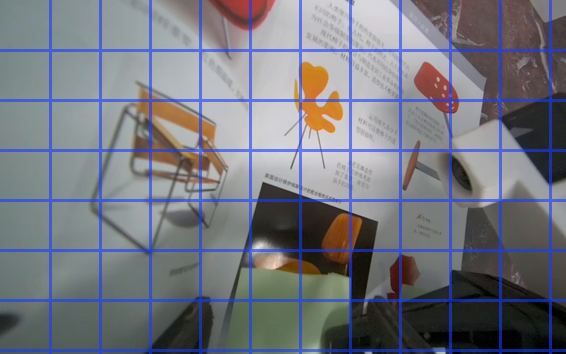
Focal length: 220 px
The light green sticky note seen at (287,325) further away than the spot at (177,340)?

yes

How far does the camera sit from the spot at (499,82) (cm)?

21.3 cm

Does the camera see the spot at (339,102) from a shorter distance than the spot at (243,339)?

no

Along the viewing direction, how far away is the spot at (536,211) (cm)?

8.4 cm

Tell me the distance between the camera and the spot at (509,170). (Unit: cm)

8.8 cm

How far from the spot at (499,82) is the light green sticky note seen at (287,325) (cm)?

28.1 cm

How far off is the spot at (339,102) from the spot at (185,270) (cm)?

11.5 cm

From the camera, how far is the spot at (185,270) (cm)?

9.6 cm

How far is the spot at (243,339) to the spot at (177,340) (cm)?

4.1 cm

